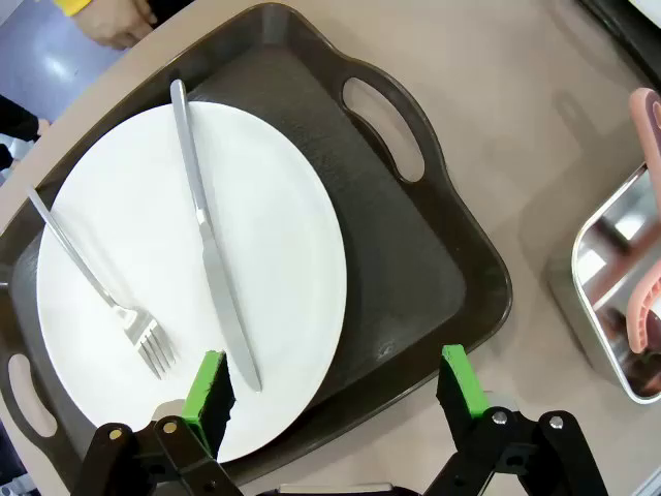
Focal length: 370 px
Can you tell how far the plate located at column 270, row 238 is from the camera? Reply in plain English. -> About 23.2 centimeters.
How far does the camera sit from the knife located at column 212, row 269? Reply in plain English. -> It's about 23.8 centimeters away.
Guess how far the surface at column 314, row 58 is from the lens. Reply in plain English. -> Close to 25.1 centimeters.
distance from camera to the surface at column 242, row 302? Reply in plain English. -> Looks like 23.4 centimeters.
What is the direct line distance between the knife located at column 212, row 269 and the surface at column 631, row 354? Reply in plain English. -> It comes to 30.5 centimeters.
